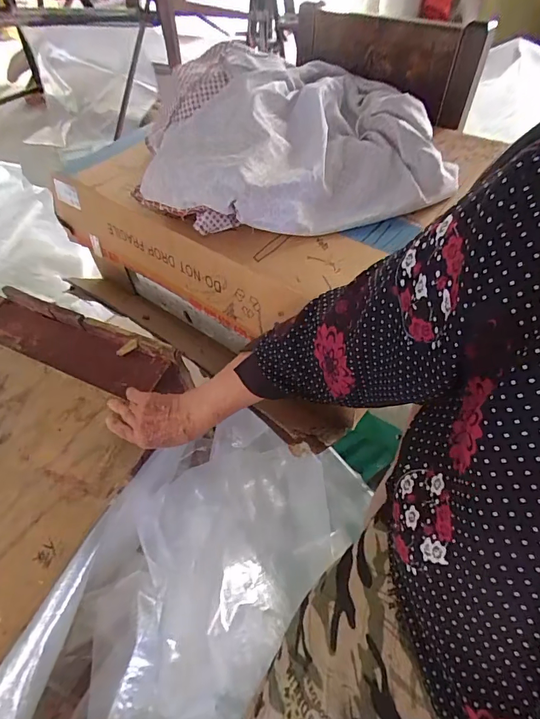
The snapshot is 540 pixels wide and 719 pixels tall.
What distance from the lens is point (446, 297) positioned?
0.249m

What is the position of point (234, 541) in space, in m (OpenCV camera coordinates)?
(-0.062, 0.317, 0.718)

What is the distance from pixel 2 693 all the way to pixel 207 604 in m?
0.375

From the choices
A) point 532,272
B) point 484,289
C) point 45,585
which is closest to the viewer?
point 532,272

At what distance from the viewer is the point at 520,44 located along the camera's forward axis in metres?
1.243

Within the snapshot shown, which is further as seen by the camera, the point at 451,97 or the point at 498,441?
the point at 451,97

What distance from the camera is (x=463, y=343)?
0.796ft

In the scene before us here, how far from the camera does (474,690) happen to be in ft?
0.794

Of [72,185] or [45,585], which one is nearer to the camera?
[45,585]

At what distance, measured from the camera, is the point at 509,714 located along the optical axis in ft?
0.765

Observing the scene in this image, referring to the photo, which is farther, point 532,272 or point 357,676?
point 357,676

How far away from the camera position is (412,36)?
81.2 cm

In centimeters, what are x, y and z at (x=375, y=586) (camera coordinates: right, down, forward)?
(10.0, 21.4, 38.9)

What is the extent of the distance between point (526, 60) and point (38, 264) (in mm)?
1543

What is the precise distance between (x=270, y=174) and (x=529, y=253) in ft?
1.383

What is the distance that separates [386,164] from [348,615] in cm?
57.8

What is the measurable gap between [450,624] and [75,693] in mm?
865

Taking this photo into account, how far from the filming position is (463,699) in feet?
0.812

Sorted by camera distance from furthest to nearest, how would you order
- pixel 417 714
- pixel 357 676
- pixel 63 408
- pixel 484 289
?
pixel 63 408, pixel 357 676, pixel 417 714, pixel 484 289

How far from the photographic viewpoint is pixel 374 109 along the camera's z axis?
24.49 inches

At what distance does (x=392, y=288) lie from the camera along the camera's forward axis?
289 millimetres

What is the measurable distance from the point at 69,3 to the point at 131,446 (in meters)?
2.324

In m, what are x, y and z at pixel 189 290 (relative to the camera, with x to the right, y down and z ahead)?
(-0.133, -0.114, 0.680)
